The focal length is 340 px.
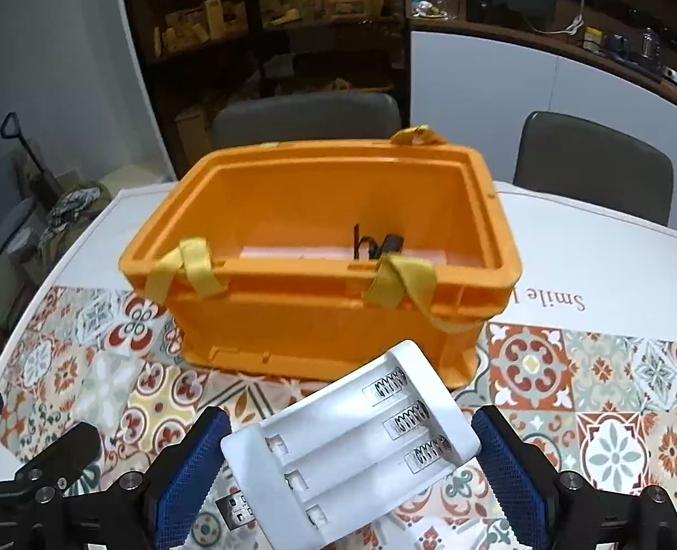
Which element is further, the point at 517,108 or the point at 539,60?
the point at 517,108

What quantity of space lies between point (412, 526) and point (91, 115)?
6.487ft

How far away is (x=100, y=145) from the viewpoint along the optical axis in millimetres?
1394

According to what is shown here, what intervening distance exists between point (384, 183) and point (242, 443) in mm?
299

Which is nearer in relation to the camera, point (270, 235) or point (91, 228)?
point (270, 235)

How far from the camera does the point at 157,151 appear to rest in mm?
1451

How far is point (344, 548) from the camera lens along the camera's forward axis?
0.648 ft

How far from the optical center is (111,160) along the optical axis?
1.47 m

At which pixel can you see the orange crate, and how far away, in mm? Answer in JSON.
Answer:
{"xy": [323, 292], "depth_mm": 217}

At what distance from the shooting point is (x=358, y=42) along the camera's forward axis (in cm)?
114.1

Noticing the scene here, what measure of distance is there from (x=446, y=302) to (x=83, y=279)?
56.7 cm

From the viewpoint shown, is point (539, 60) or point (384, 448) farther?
point (539, 60)

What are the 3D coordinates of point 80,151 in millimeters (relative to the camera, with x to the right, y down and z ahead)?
(-1430, -745, 1408)

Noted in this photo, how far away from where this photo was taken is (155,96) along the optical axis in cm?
94.4

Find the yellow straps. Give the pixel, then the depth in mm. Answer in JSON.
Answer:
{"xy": [400, 279], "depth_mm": 187}

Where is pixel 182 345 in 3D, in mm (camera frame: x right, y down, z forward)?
(-163, 68, 322)

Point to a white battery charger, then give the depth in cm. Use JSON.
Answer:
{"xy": [351, 452], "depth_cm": 9.6}

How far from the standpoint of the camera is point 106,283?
0.45m

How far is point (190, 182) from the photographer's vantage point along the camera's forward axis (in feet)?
1.03

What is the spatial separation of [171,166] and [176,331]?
101.1 cm

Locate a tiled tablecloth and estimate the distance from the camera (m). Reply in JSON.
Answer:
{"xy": [621, 380], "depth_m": 0.261}
